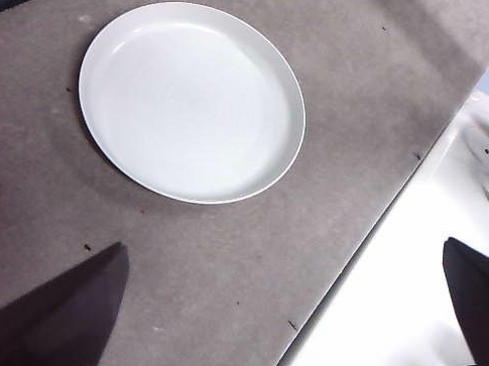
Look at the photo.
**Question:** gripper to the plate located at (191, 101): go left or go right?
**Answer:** Left

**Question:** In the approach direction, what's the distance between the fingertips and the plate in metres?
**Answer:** 0.273 m

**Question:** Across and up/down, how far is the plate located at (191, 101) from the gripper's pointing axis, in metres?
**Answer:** 0.083 m left, then 0.032 m down

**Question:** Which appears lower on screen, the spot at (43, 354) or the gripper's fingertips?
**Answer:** The spot at (43, 354)

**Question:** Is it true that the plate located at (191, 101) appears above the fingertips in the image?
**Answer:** Yes

